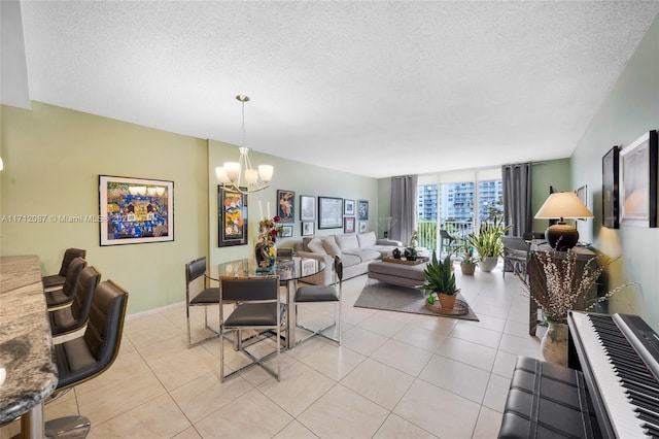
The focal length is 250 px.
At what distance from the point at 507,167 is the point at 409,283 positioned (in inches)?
152

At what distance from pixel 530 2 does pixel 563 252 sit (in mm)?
2258

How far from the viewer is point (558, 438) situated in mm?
943

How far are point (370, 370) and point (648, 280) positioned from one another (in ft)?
6.46

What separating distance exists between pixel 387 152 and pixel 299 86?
2.74m

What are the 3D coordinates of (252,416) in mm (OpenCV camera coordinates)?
(-505, 1298, 1675)

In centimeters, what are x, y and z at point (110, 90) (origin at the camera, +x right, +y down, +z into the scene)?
(-201, -119, 234)

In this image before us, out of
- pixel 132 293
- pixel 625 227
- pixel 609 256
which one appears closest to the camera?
pixel 625 227

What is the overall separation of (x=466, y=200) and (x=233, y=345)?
6366mm

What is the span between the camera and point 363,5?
1.43 meters

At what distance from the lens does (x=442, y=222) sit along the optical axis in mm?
7148

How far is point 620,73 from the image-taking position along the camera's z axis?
207cm

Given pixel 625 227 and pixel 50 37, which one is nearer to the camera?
pixel 50 37

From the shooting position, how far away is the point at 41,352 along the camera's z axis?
803 millimetres

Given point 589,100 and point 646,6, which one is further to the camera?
point 589,100

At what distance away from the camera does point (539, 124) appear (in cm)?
321

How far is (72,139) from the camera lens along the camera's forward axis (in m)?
2.75

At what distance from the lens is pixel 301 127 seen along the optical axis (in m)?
3.32

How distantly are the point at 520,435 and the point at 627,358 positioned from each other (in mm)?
529

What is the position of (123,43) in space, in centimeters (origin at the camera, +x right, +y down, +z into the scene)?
(-140, -119, 173)

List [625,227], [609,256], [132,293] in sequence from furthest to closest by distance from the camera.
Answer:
[132,293] > [609,256] > [625,227]

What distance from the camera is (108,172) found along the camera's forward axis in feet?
9.78

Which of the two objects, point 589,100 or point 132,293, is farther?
point 132,293
